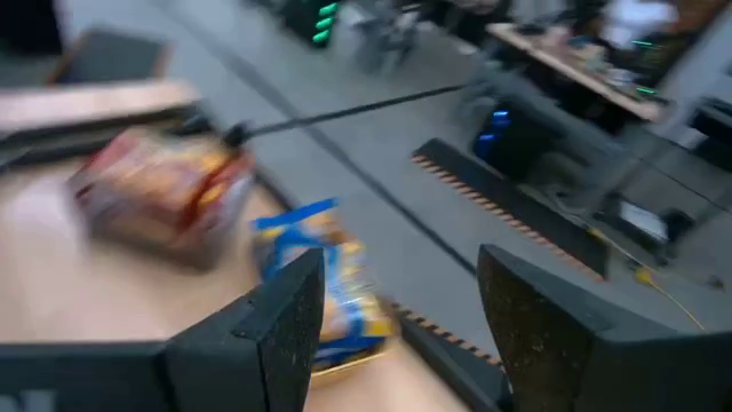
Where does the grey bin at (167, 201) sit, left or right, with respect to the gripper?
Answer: left
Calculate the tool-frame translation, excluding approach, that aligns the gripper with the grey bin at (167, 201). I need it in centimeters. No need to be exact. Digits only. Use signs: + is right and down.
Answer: -26, 10
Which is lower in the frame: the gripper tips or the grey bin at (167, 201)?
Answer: the gripper tips
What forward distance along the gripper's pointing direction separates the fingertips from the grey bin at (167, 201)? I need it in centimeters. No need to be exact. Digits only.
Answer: 34
